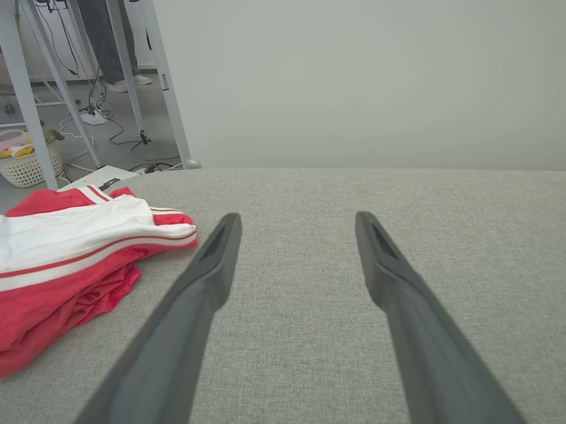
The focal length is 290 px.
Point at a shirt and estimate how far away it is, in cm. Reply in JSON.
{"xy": [68, 259], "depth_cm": 21.1}
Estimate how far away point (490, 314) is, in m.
0.221
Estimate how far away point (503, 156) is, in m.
0.593
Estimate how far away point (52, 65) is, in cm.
98.4
